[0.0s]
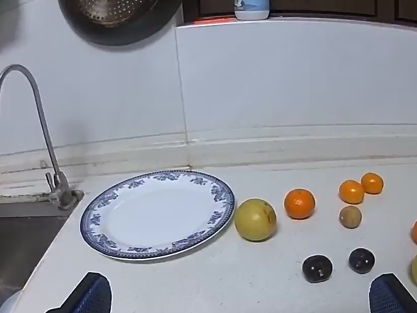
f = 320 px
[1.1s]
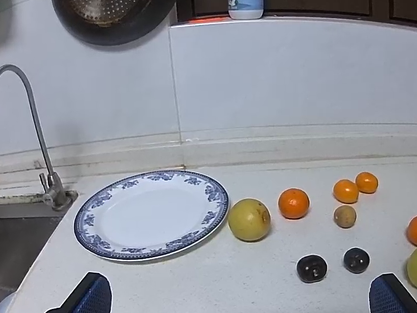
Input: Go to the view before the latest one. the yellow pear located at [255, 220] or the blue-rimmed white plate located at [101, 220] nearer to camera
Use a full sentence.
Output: Looking at the yellow pear located at [255, 220] and the blue-rimmed white plate located at [101, 220], what sits nearer the lens is the yellow pear.
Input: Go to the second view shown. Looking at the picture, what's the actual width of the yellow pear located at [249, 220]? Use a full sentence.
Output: A gripper closing on the yellow pear located at [249, 220] needs an opening of about 4.9 cm.
